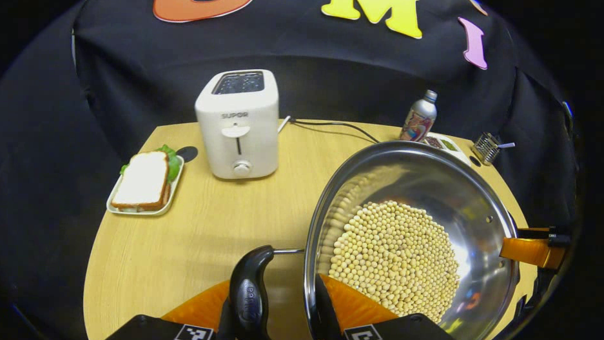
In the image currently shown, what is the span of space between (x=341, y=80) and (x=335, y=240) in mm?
517

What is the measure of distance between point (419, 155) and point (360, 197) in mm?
80

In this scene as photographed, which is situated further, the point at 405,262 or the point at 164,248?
the point at 164,248

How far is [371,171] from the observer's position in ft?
0.602

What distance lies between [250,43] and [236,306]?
0.552m

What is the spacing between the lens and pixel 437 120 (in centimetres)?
68.9

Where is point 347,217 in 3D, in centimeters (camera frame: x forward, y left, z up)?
(19.0, -4.4, -5.1)

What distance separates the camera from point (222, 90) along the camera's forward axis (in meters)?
0.279

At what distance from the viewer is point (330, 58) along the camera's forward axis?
0.478m

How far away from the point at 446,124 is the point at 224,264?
0.941 m

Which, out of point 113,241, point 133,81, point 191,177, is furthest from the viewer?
point 133,81

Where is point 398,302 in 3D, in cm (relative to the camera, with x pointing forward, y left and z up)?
(13.8, -9.4, -13.4)

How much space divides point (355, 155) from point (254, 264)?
118mm

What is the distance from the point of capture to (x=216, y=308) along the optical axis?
7.9 cm

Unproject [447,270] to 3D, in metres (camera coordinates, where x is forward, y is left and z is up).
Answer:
(0.167, -0.174, -0.123)

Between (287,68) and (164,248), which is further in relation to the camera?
(287,68)

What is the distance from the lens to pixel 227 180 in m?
0.333

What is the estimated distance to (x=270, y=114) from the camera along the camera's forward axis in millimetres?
265

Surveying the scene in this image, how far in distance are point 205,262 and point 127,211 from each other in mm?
165

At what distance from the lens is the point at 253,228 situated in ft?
0.890

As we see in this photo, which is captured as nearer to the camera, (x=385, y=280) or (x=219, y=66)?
(x=385, y=280)

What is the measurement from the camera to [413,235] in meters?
0.195

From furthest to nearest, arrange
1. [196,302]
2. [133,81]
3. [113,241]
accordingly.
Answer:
1. [133,81]
2. [113,241]
3. [196,302]
